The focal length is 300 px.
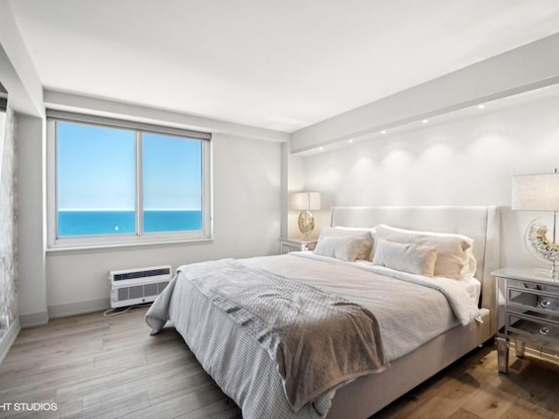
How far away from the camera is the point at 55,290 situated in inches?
135

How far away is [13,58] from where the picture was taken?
1.96 meters

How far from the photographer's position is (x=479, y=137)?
2.86 m

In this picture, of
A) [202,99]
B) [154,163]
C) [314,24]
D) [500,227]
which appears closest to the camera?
[314,24]

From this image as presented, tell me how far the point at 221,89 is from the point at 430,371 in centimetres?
311

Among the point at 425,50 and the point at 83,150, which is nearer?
the point at 425,50

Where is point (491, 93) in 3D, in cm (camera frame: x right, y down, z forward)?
(177, -97, 242)

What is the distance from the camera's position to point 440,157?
126 inches

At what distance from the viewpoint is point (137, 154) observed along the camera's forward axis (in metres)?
3.99

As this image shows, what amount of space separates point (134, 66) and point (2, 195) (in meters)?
1.57

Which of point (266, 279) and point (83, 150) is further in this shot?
point (83, 150)

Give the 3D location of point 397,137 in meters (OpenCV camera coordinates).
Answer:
(1.45, -0.88, 3.60)

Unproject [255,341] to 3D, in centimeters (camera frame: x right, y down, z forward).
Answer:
(-12, 70, 157)

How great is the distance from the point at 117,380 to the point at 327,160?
146 inches

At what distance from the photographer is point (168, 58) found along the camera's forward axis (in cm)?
252

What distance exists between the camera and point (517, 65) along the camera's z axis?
7.44 feet

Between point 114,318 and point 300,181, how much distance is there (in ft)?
10.6

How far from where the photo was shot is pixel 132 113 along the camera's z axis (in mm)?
3616

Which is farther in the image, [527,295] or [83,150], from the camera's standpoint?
[83,150]

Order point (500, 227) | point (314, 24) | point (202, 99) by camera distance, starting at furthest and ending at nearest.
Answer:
1. point (202, 99)
2. point (500, 227)
3. point (314, 24)

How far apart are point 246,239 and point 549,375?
12.0 ft

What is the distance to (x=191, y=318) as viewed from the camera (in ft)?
7.75

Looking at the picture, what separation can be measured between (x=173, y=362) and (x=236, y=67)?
2545 mm
